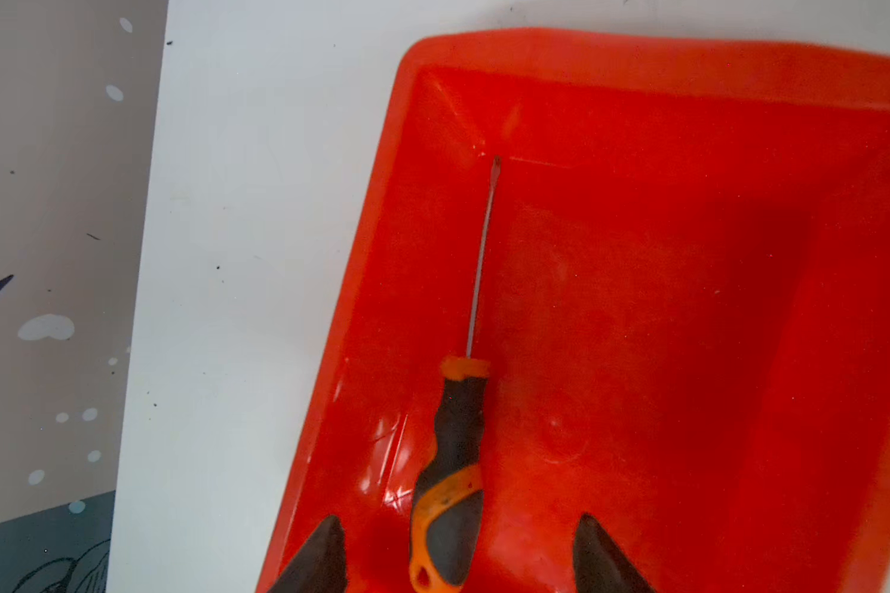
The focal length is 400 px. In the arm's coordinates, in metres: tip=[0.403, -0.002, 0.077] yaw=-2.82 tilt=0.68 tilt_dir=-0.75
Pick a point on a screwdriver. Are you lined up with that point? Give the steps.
Screwdriver: pixel (447, 489)
Going straight down, the gripper lands at: (512, 465)
Offset right in the image ≈ -0.018 m
Offset up in the image ≈ -0.004 m
Image right, in the arm's axes = (cos(yaw), sin(yaw)) = (cos(-2.82), sin(-2.82)) = (-0.949, -0.316)
Image up, in the arm's axes = (-sin(yaw), cos(yaw)) = (0.316, -0.949)
Move = offset right × image right + offset up × image up = -0.018 × (-0.949, -0.316) + (-0.004) × (0.316, -0.949) = (0.016, 0.009) m
New position = tip + move = (0.403, -0.002) + (0.016, 0.009) = (0.419, 0.007) m
Distance to move = √(0.016² + 0.009²) = 0.018 m
Lined up (within 0.02 m)? 0.018 < 0.02, so yes
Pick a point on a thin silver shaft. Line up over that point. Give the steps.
Thin silver shaft: pixel (494, 173)
Going straight down, the gripper lands at: (512, 465)
Offset right in the image ≈ -0.003 m
Offset up in the image ≈ 0.106 m
Image right, in the arm's axes = (cos(yaw), sin(yaw)) = (cos(-2.82), sin(-2.82)) = (-0.949, -0.316)
Image up, in the arm's axes = (-sin(yaw), cos(yaw)) = (0.316, -0.949)
Move = offset right × image right + offset up × image up = -0.003 × (-0.949, -0.316) + 0.106 × (0.316, -0.949) = (0.036, -0.100) m
New position = tip + move = (0.403, -0.002) + (0.036, -0.100) = (0.439, -0.102) m
Distance to move = √(0.036² + (-0.100)²) = 0.106 m
Lined up before the move (within 0.02 m)? 0.106 ≥ 0.02, so no
